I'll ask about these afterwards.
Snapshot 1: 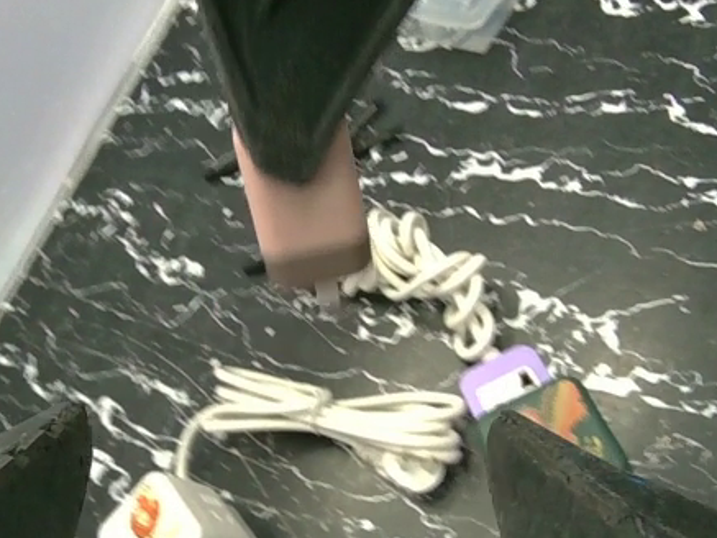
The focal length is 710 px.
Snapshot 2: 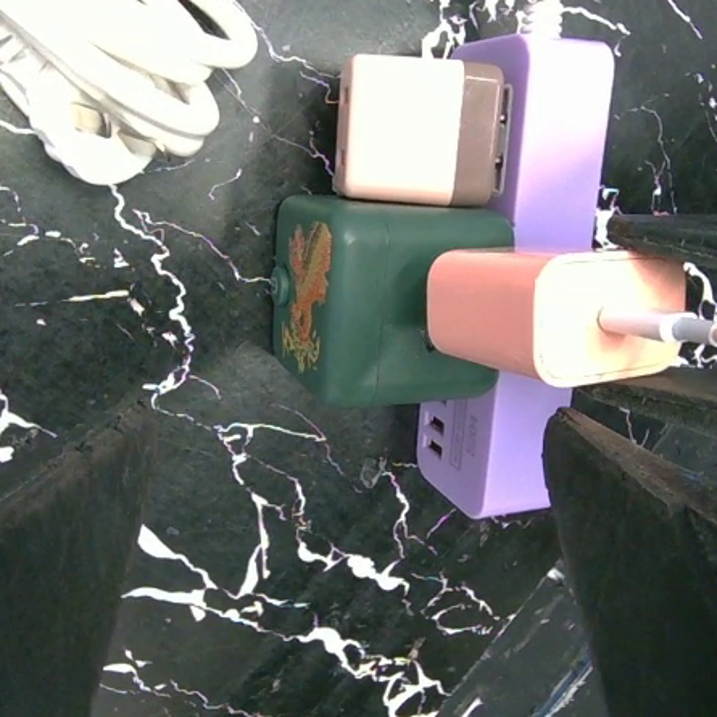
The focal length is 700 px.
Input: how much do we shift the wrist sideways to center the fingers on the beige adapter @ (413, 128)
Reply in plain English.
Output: The left-right offset of the beige adapter @ (413, 128) with respect to the end effector is 1.8 cm right.
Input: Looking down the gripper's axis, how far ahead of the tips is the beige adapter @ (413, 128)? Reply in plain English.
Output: Counting only the direction the gripper points, the beige adapter @ (413, 128) is ahead of the jaw tips by 9.0 cm.
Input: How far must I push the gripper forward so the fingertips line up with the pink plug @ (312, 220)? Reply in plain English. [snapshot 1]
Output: The gripper's remaining advance to be level with the pink plug @ (312, 220) is 4.3 cm.
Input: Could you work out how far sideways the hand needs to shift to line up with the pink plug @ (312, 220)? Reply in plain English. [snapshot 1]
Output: The sideways correction needed to align the end effector with the pink plug @ (312, 220) is 0.6 cm right.
